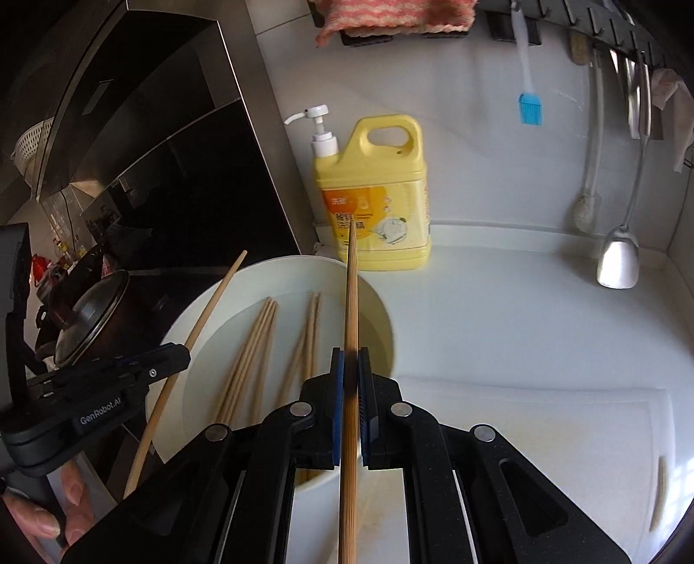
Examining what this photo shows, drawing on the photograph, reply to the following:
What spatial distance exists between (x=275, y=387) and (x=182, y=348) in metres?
0.133

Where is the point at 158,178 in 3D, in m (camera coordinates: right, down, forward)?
(-0.360, -0.222, 0.375)

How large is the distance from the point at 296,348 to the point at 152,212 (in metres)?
0.466

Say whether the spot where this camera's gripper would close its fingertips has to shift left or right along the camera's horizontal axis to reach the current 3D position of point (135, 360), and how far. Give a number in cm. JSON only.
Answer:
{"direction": "left", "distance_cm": 13.2}

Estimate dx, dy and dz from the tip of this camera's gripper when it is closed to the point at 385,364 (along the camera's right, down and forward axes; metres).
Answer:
(0.036, 0.032, 0.134)

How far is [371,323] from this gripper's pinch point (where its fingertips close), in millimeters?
176

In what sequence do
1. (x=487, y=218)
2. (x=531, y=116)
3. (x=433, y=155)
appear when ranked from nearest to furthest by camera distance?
(x=531, y=116) → (x=433, y=155) → (x=487, y=218)

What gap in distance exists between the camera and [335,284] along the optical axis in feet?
1.084

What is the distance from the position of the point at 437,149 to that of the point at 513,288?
22.0 cm

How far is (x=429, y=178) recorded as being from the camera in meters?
0.355

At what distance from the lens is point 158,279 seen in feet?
1.926

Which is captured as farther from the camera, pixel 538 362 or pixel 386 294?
pixel 386 294

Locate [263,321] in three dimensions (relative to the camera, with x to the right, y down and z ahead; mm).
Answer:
(-113, 33, 338)

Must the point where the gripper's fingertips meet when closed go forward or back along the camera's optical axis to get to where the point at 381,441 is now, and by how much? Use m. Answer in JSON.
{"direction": "back", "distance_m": 0.058}

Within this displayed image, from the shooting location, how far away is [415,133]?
0.830 feet

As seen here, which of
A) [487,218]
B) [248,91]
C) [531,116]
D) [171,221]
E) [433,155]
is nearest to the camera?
[531,116]

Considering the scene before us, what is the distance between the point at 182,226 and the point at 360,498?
0.540 m

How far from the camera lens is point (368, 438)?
0.239 ft

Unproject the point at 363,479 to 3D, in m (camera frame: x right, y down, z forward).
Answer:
(0.013, 0.163, 0.198)

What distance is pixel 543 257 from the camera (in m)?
0.346

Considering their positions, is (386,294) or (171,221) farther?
(171,221)

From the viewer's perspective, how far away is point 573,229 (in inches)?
12.36

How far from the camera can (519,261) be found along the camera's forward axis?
0.352 metres

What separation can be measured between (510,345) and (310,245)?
1.159 ft

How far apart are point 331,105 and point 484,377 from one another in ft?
1.308

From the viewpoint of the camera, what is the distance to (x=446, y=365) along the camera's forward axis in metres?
0.270
